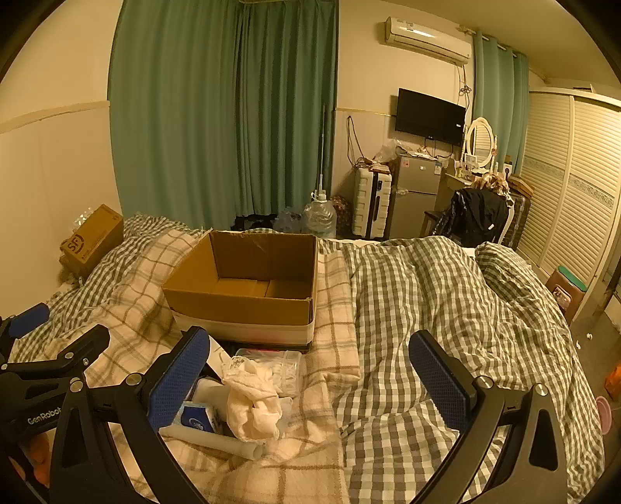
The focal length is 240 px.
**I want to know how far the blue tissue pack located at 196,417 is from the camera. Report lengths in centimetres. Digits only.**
21.5

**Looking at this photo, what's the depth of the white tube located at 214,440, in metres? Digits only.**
0.202

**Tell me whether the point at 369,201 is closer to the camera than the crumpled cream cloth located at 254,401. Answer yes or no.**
No

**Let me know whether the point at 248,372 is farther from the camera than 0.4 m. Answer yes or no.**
No

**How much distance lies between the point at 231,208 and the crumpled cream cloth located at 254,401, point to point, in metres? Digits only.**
2.202

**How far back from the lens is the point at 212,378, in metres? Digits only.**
0.284

